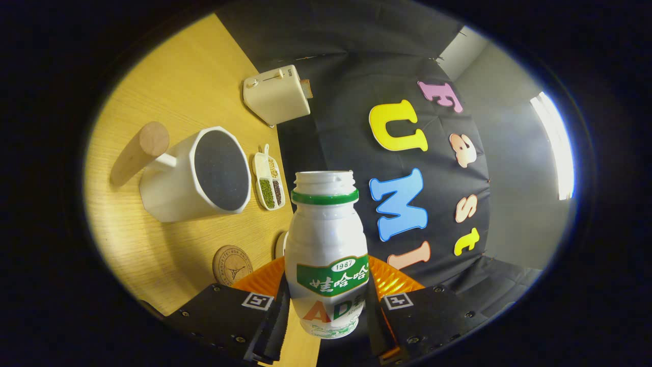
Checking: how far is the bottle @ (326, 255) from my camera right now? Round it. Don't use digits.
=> three inches
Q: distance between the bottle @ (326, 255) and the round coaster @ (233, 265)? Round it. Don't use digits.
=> seven inches
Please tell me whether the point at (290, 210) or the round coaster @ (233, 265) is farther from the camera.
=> the point at (290, 210)
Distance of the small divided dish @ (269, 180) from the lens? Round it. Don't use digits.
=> seventeen inches
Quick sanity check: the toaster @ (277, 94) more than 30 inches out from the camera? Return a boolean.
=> false
